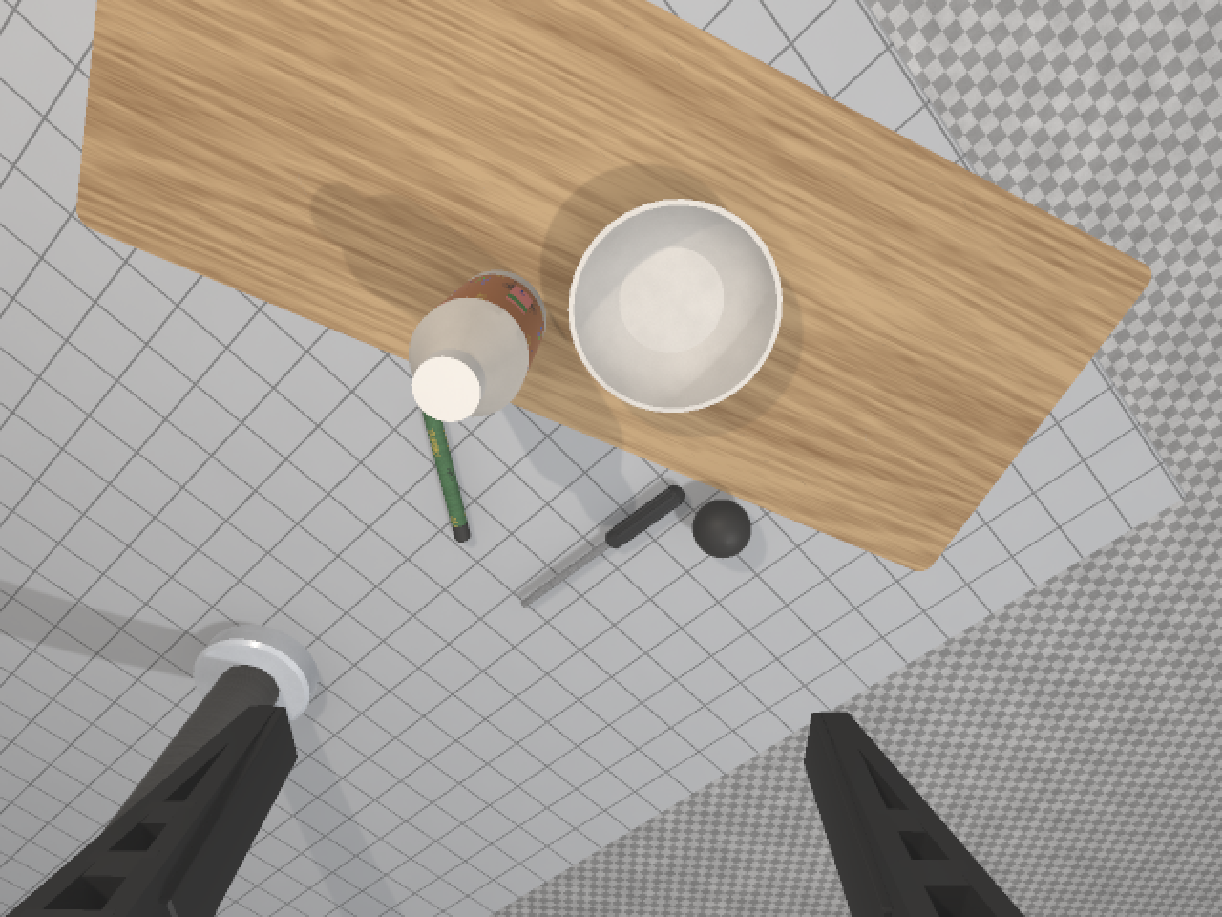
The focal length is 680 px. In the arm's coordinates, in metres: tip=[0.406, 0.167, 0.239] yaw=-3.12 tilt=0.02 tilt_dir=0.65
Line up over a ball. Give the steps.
Ball: pixel (722, 528)
Where the gripper would land: (604, 313)
Error right in the picture ≈ 0.078 m
Error up in the picture ≈ -0.133 m
Picture right, in the arm's axes = (cos(yaw), sin(yaw)) = (cos(-3.12), sin(-3.12)) = (-1.000, -0.022)
Picture up, in the arm's axes = (-sin(yaw), cos(yaw)) = (0.022, -1.000)
Move = error right * picture right + error up * picture up = 0.078 * (-1.000, -0.022) + (-0.133) * (0.022, -1.000) = (-0.081, 0.131) m
Goal = tip + move = (0.406, 0.167) + (-0.081, 0.131) = (0.325, 0.298) m
Distance to move = sqrt((-0.081)^2 + 0.131^2) = 0.154 m
Lined up before the move (within 0.02 m)? 0.154 >= 0.02, so no
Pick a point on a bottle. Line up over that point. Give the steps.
Bottle: pixel (476, 346)
Where the gripper would land: (604, 313)
Error right in the picture ≈ -0.056 m
Error up in the picture ≈ 0.007 m (measured parallel to the ground, though from here the point appears below the landing spot)
Picture right, in the arm's axes = (cos(yaw), sin(yaw)) = (cos(-3.12), sin(-3.12)) = (-1.000, -0.022)
Picture up, in the arm's axes = (-sin(yaw), cos(yaw)) = (0.022, -1.000)
Move = error right * picture right + error up * picture up = -0.056 * (-1.000, -0.022) + 0.007 * (0.022, -1.000) = (0.056, -0.006) m
Goal = tip + move = (0.406, 0.167) + (0.056, -0.006) = (0.462, 0.161) m
Distance to move = sqrt(0.056^2 + (-0.006)^2) = 0.056 m
Lined up before the move (within 0.02 m)? 0.056 >= 0.02, so no
